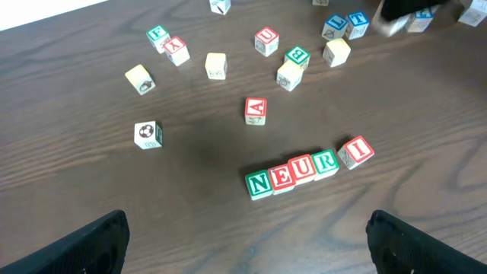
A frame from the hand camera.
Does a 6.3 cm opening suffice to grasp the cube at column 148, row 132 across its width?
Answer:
Yes
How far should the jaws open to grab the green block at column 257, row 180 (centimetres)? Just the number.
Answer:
3
